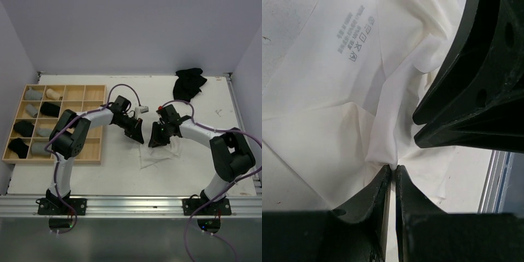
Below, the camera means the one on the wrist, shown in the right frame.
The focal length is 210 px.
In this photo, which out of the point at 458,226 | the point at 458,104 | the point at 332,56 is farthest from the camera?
the point at 332,56

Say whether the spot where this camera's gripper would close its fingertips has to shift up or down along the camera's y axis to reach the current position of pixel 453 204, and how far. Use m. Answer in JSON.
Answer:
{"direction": "down", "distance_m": 0.066}

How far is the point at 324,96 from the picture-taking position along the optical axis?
139 mm

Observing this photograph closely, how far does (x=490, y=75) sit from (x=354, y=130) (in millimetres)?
102

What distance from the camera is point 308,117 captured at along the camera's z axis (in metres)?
0.133

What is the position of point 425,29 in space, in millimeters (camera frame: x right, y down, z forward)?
(31, -95, 198)

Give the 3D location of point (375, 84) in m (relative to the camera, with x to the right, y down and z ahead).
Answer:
(-0.013, -0.035, 0.165)

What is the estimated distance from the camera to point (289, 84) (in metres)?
0.124

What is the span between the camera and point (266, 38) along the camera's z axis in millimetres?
115

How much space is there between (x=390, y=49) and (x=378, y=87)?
34 mm

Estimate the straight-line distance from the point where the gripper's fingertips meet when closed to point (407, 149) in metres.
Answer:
0.031

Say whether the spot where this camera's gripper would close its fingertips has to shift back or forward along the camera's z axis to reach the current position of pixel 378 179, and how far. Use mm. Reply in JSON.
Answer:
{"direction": "back", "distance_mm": 35}

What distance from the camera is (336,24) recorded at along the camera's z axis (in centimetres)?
14.0

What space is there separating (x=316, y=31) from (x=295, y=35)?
0.014m

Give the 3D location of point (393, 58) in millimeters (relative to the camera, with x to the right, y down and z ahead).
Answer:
(1, -60, 176)

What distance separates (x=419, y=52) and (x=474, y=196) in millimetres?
227

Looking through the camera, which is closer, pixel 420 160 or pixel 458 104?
pixel 458 104

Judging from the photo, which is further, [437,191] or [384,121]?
[437,191]

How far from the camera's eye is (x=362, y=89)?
158 millimetres

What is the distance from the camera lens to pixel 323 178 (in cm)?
14.3

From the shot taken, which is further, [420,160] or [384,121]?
[420,160]

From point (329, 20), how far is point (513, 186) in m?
0.448

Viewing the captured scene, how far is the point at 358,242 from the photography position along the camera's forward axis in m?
0.049

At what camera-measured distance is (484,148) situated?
0.456ft

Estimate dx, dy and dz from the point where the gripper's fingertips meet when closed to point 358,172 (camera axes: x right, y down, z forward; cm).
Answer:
(-2.7, 0.6, 1.3)

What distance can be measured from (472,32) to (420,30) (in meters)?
0.104

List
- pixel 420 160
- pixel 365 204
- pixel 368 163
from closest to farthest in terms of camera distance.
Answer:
pixel 365 204 → pixel 368 163 → pixel 420 160
